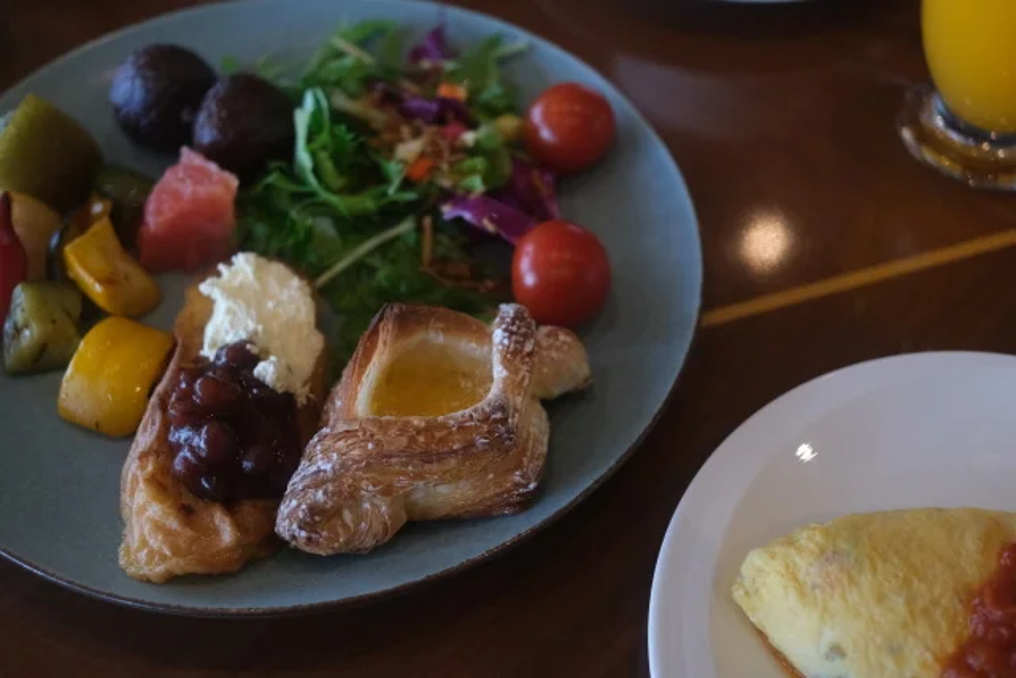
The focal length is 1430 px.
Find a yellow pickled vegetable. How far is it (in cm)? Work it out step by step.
Pixel: (113, 375)
Endpoints: (80, 424), (146, 327)
Size in pixels = √((146 - 80)² + (424 - 327)²) = 117 px
Real size ≈ 3.1 cm
Distance from the camera = focal length · real size / size in pixels = 1430 · 3.1 / 117 = 37.9 cm
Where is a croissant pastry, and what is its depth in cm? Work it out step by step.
Pixel: (429, 426)
Endpoints: (280, 534), (565, 331)
Size in pixels = √((565 - 280)² + (534 - 331)²) = 350 px
Real size ≈ 8.6 cm
Distance from the camera = focal length · real size / size in pixels = 1430 · 8.6 / 350 = 35.1 cm
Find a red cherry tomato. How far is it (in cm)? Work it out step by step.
Pixel: (561, 273)
Endpoints: (543, 223), (577, 324)
Size in pixels = √((577 - 543)² + (324 - 223)²) = 107 px
Real size ≈ 3.0 cm
Distance from the camera = focal length · real size / size in pixels = 1430 · 3.0 / 107 = 40.1 cm
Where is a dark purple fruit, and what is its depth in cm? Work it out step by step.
Pixel: (159, 94)
Endpoints: (138, 142), (181, 48)
Size in pixels = √((181 - 138)² + (142 - 48)²) = 103 px
Real size ≈ 3.2 cm
Distance from the camera = focal length · real size / size in pixels = 1430 · 3.2 / 103 = 44.4 cm
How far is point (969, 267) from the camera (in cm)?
41.9
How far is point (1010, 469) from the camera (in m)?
0.358
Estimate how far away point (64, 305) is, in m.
0.395
